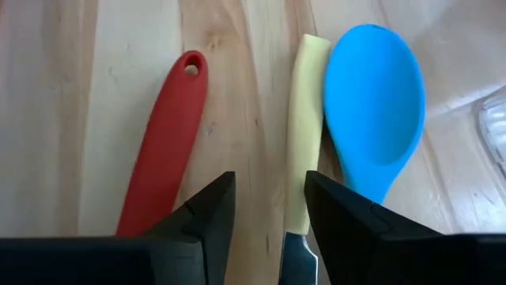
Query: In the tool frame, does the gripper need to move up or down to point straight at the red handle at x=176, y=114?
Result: up
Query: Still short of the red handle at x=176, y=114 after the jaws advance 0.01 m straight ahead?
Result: yes
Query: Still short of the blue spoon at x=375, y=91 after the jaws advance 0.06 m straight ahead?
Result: no
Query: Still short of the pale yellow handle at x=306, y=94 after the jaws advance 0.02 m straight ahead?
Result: yes
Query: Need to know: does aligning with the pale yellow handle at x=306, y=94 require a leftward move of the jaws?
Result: no
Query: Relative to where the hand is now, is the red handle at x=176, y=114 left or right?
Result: left
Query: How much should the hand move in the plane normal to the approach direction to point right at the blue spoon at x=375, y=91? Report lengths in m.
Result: right 0.057, up 0.033
